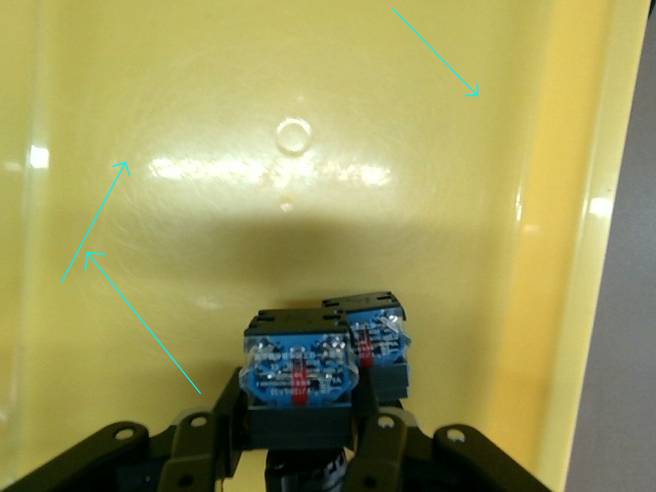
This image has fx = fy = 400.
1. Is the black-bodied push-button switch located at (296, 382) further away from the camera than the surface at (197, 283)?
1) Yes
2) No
2) No
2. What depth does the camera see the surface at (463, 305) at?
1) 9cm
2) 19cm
2) 19cm
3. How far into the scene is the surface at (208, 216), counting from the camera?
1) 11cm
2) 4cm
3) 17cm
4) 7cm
3) 17cm
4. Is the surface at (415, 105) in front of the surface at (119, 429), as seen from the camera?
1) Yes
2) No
2) No
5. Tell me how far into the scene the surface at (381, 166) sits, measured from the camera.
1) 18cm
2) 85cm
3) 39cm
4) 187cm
1) 18cm
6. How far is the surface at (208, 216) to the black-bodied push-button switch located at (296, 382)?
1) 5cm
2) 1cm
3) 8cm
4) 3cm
3) 8cm
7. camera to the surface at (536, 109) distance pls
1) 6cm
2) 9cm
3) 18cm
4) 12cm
3) 18cm
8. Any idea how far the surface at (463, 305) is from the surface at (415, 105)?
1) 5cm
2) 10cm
2) 10cm
